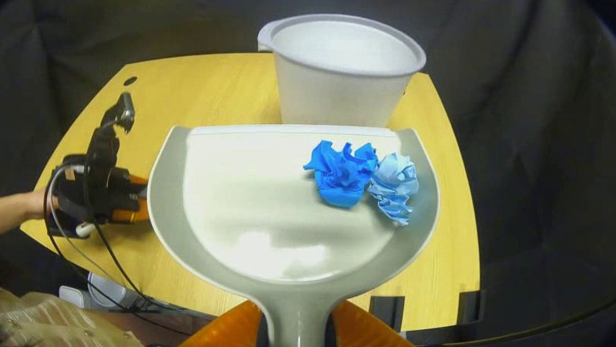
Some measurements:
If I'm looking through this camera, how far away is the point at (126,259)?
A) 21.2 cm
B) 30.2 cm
B
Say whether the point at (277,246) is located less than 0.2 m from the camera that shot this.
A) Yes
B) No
A
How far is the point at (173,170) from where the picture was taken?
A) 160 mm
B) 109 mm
A
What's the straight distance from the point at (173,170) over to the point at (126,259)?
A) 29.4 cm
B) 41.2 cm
A
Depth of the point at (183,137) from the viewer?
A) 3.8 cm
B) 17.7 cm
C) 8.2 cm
B
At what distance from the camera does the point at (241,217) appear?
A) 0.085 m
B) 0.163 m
B
